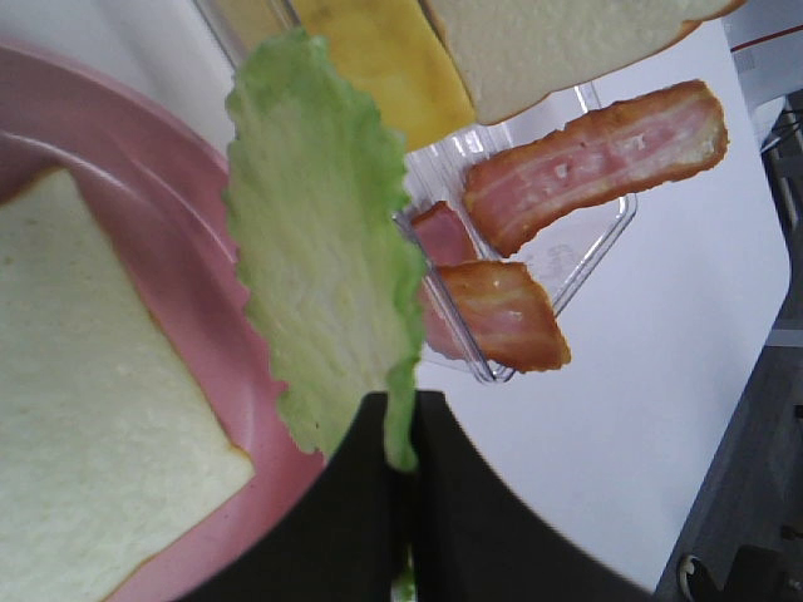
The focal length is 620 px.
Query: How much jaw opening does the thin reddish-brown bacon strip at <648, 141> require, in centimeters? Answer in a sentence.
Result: The span of the thin reddish-brown bacon strip at <648, 141> from edge to edge is 4.2 cm.
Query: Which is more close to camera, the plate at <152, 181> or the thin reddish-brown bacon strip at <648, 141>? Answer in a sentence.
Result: Looking at the plate at <152, 181> and the thin reddish-brown bacon strip at <648, 141>, what sits nearer the lens is the plate.
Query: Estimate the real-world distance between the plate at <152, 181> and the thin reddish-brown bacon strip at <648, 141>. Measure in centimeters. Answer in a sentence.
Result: A straight line from the plate at <152, 181> to the thin reddish-brown bacon strip at <648, 141> would be 21.3 cm long.
